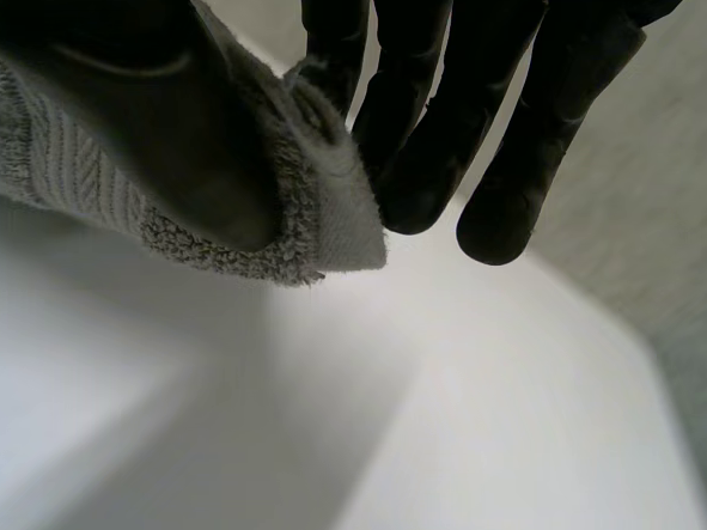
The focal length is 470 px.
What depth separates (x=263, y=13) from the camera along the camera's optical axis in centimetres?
72.5

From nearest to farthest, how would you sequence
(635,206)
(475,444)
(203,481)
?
(203,481), (475,444), (635,206)

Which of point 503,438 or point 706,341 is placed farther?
point 706,341

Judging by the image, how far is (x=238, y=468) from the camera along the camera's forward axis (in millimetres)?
204

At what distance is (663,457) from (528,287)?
0.686ft

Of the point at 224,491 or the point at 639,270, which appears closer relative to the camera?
the point at 224,491

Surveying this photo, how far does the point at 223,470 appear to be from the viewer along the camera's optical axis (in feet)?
0.652

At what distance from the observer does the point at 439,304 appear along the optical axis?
407 mm

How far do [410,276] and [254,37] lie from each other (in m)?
0.534

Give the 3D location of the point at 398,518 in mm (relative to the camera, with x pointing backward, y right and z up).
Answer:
(-229, 22, -124)

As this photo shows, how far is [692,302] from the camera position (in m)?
0.618

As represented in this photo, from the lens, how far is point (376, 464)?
24.6 centimetres

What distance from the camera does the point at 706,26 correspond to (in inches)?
20.90

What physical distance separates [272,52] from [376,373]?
2.017 ft

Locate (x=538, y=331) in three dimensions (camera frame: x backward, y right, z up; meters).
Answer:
(-0.465, 0.182, -0.066)

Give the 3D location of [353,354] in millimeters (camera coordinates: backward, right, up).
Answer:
(-300, 0, -57)

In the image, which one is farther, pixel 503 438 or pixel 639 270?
pixel 639 270

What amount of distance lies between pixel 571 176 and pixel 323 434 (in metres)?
0.535

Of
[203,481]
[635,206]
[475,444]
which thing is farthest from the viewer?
[635,206]

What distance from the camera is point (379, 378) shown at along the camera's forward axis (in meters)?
0.297

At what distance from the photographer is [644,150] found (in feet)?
1.931

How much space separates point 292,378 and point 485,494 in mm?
129

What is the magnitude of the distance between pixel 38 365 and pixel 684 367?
747 mm
